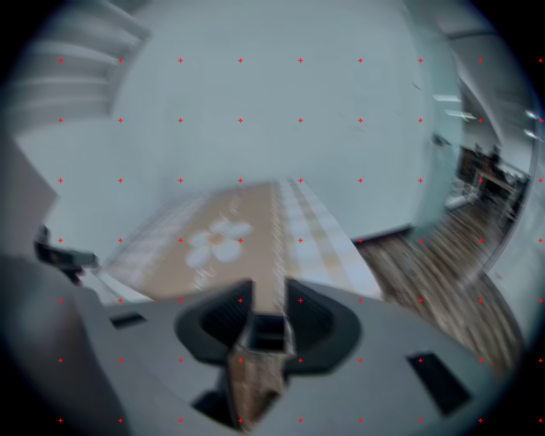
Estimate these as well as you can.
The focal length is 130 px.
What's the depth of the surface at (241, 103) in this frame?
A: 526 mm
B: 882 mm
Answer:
A: 526 mm
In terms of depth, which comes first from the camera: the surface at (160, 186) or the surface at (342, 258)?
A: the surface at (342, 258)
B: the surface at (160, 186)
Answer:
A: the surface at (342, 258)
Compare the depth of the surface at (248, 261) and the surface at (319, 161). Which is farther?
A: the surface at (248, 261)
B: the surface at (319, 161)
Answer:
B: the surface at (319, 161)
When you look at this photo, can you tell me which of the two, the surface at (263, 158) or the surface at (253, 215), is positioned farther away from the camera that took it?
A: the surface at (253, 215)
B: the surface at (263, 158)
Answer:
B: the surface at (263, 158)
